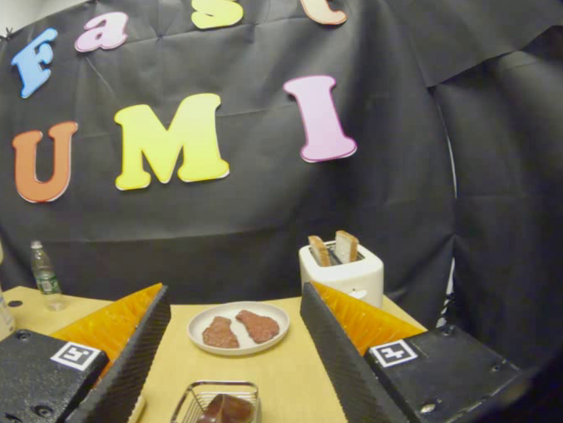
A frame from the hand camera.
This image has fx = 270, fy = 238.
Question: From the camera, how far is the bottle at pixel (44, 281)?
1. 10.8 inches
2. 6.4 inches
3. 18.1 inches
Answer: 3

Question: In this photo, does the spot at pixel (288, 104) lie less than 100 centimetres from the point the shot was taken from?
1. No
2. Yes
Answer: 2

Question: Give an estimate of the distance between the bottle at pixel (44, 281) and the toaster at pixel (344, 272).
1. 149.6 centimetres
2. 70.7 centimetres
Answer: 2

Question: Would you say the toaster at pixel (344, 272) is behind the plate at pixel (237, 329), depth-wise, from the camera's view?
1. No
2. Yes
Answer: 1

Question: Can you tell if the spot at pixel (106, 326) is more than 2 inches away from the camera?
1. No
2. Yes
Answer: 2

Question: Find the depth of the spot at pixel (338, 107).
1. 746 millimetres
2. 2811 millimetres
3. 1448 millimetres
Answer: 1

